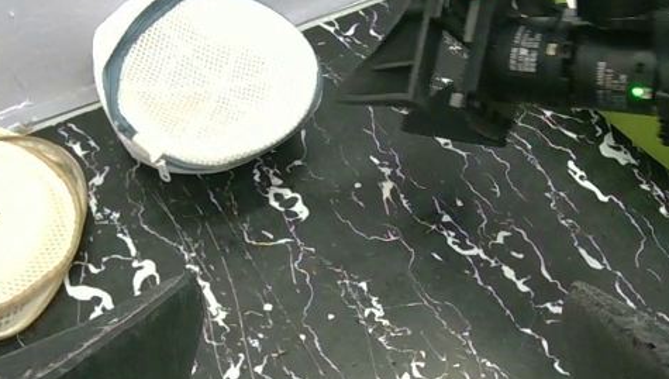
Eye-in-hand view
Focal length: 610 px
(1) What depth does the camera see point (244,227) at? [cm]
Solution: I'd estimate 50.9cm.
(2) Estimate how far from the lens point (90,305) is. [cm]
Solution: Maybe 46.6cm.
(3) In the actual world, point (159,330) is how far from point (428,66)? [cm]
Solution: They're about 29.1cm apart.
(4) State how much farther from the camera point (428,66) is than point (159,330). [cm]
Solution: Close to 25.4cm.
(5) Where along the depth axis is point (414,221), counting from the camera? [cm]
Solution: I'd say 51.6cm.
